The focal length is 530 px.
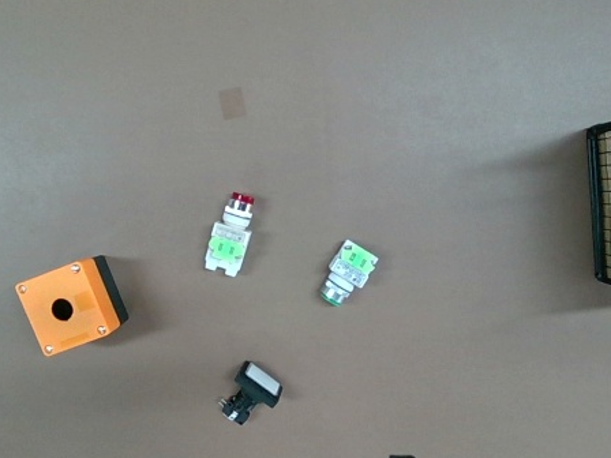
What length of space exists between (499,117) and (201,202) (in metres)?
0.313

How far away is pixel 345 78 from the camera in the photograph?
0.544 meters

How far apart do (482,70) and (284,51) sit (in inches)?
7.74

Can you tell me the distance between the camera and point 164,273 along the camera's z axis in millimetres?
552

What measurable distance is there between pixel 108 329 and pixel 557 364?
1.530 feet

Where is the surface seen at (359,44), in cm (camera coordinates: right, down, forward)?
(5.2, -18.2, 54.2)

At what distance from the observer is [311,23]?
1.768ft

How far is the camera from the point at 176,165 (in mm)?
545

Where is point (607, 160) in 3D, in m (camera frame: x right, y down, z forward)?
(0.297, -0.067, 0.546)

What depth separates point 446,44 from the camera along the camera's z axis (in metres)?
0.544

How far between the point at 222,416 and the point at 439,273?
281 millimetres

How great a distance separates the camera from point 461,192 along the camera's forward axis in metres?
0.555

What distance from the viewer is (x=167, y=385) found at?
0.561m

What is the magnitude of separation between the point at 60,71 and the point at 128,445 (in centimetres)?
40.8

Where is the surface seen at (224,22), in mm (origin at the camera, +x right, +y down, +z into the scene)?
(-82, -204, 536)

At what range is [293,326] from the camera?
560 mm

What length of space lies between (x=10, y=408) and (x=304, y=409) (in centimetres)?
33.2

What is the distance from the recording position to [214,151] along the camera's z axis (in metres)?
0.545
